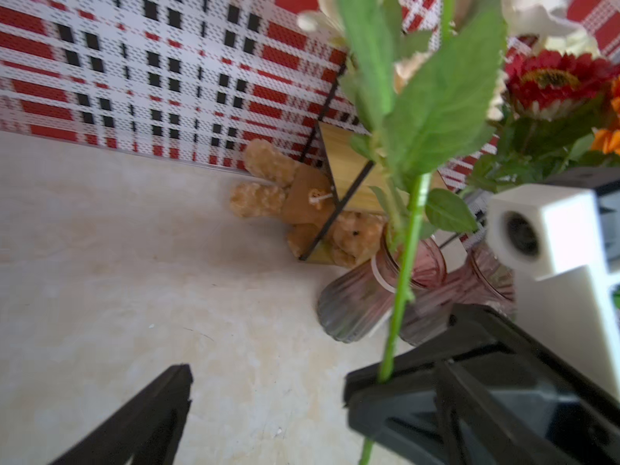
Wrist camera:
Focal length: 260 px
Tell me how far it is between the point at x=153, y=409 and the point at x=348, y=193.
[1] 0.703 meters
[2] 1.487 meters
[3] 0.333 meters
3

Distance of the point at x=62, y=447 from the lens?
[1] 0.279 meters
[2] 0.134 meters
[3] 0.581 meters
1

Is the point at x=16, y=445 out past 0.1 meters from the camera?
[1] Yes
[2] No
1

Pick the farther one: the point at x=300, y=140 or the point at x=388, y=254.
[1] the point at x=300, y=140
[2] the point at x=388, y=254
1

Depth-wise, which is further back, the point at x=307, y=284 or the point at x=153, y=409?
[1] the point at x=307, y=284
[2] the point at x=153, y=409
1

